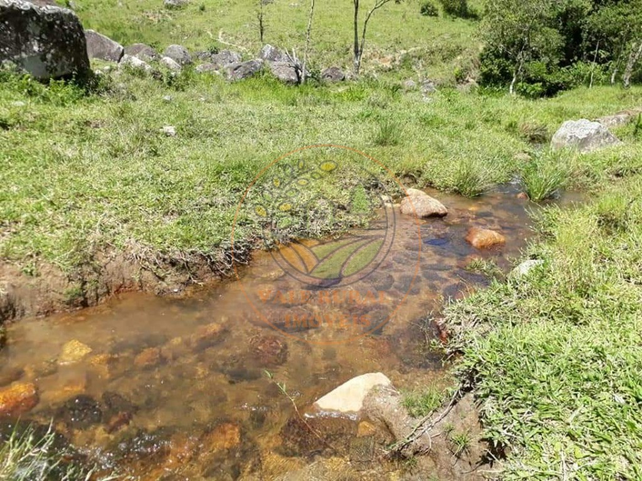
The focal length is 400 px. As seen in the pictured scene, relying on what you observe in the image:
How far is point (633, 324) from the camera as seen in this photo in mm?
3018

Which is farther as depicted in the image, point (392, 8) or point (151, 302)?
point (392, 8)

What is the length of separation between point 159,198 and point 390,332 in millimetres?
3256

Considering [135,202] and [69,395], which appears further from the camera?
[135,202]

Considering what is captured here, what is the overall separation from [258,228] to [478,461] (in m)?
3.59

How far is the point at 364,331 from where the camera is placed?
4043 millimetres

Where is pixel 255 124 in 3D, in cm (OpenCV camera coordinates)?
(-142, -252, 873)

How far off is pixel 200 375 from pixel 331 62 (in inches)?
949

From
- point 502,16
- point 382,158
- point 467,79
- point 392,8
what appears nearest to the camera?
point 382,158

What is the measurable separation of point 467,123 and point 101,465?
10.8m

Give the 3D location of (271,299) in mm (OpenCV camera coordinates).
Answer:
(-537, 640, 4398)

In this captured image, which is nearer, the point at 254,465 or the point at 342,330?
the point at 254,465

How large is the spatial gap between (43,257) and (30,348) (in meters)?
0.87

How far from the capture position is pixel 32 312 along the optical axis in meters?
3.72

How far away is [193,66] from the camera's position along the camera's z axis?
16.9 m

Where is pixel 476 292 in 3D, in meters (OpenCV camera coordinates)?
(1.70, 0.57, 4.42)

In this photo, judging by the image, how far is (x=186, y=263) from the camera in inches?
174

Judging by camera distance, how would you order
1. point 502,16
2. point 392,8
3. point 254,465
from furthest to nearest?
point 392,8 > point 502,16 > point 254,465

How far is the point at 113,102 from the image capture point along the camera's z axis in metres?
8.02

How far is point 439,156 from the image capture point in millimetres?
8180

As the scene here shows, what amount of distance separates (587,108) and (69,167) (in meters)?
15.4

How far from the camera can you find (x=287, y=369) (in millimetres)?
3557

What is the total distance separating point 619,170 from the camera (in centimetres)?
816
